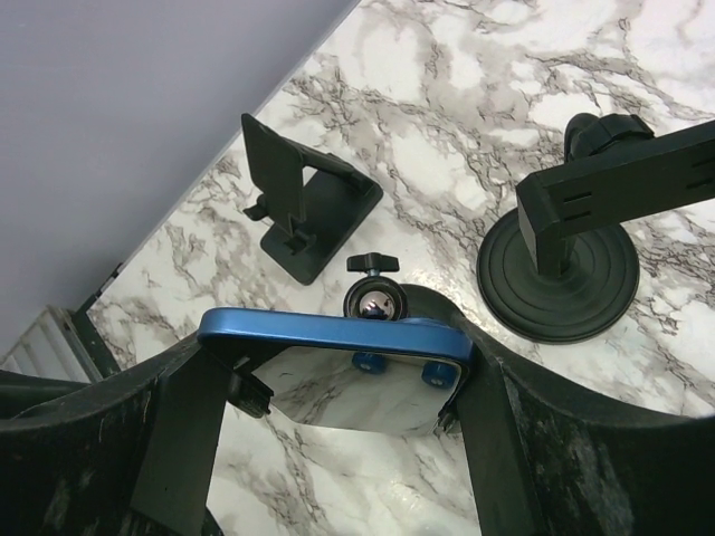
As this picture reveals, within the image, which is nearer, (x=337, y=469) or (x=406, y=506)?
(x=406, y=506)

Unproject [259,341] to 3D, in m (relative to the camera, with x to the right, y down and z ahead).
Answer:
(-0.024, 0.017, 0.107)

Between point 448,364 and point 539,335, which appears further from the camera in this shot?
point 539,335

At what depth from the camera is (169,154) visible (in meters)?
0.484

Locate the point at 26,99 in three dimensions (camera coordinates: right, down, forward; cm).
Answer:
(-28.1, -14.3, 36.5)

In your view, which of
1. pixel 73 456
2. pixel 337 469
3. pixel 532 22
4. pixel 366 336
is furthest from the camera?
pixel 532 22

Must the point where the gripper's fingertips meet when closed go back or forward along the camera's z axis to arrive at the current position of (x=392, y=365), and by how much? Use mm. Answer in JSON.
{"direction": "back", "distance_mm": 31}

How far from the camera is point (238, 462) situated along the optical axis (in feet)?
1.226

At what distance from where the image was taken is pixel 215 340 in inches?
4.35

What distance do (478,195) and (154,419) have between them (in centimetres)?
32.8

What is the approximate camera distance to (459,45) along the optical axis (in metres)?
0.420

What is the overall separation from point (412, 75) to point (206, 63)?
21.4cm

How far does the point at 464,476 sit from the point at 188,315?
29.3cm

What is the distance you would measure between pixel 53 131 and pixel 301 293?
0.880 feet

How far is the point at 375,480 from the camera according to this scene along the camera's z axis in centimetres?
33.3

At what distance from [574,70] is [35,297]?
0.592 m

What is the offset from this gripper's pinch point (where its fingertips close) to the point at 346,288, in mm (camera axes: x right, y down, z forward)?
(-6, -4, 237)

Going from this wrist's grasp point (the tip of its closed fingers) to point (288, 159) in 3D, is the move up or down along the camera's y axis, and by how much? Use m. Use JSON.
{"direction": "up", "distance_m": 0.097}

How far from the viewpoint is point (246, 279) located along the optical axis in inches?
16.69

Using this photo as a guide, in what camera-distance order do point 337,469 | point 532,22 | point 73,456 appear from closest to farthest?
point 73,456
point 337,469
point 532,22

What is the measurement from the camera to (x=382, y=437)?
0.340 meters

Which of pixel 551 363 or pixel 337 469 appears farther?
pixel 337 469

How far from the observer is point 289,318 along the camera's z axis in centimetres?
10.6

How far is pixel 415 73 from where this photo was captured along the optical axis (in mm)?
428

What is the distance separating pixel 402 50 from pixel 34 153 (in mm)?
361

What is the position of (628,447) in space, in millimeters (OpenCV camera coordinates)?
(30, 20, 49)

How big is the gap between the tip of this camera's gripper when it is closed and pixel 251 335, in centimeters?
4.8
